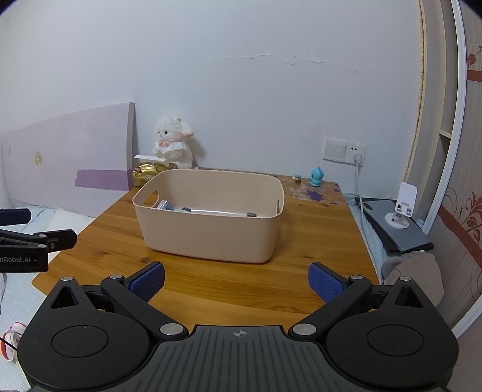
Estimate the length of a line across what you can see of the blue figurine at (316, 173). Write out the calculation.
True span ≈ 7.2 cm
Endpoints: (313, 186), (319, 167)
Span in pixels = √((319 - 313)² + (186 - 167)²) = 20 px
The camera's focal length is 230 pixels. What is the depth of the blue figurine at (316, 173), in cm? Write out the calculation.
Distance from the camera = focal length · true span / span in pixels = 230 · 7.2 / 20 = 82.8 cm
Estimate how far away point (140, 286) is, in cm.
9.7
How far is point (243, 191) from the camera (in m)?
0.557
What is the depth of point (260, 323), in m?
0.321
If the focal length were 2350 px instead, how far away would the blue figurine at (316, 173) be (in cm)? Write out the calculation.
Distance from the camera = focal length · true span / span in pixels = 2350 · 7.2 / 20 = 846.0 cm
